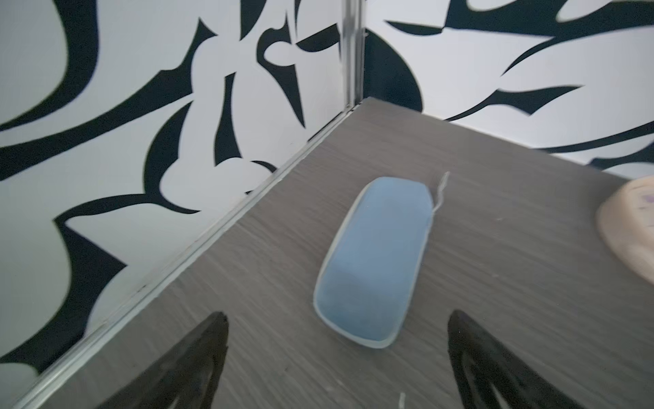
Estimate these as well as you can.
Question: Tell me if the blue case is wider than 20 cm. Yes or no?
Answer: No.

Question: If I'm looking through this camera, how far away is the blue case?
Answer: 21 cm.

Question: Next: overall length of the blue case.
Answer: 17 cm.

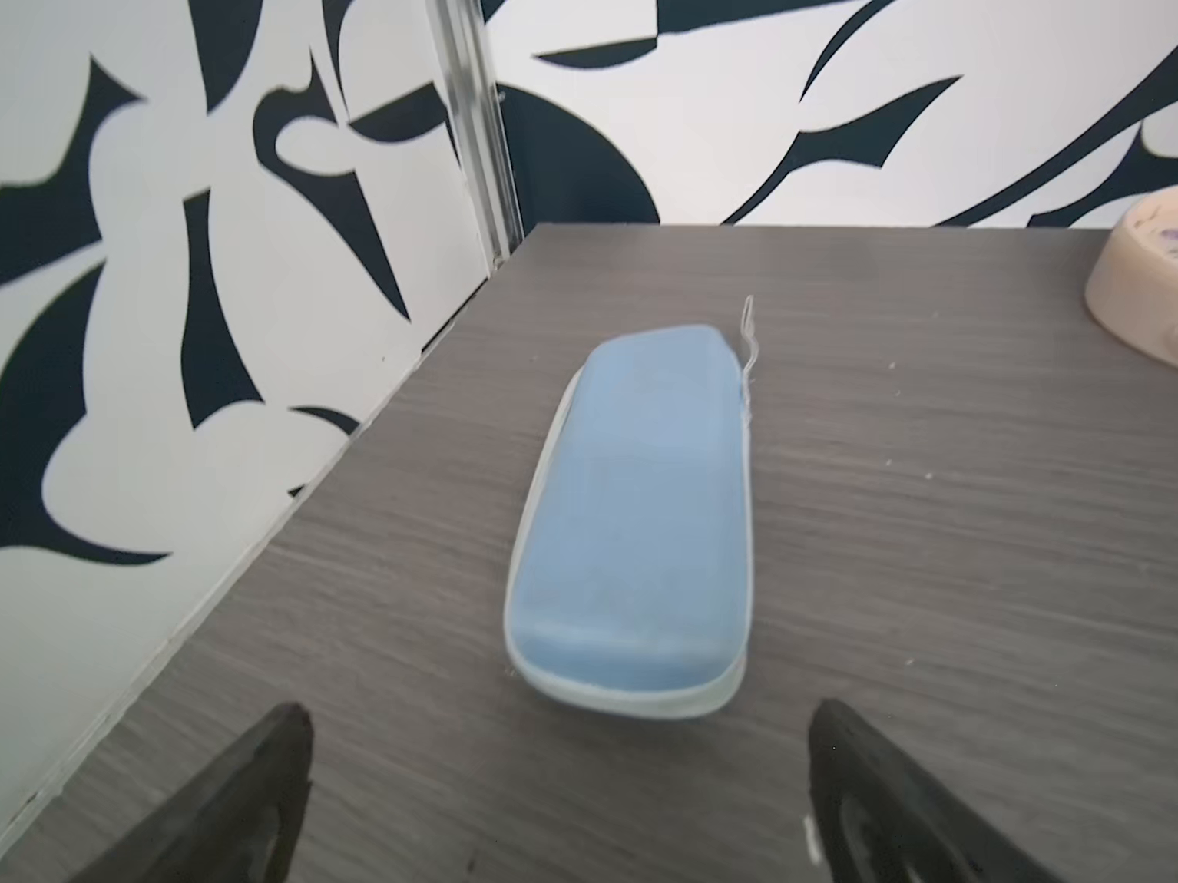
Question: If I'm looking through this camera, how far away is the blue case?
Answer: 17 cm.

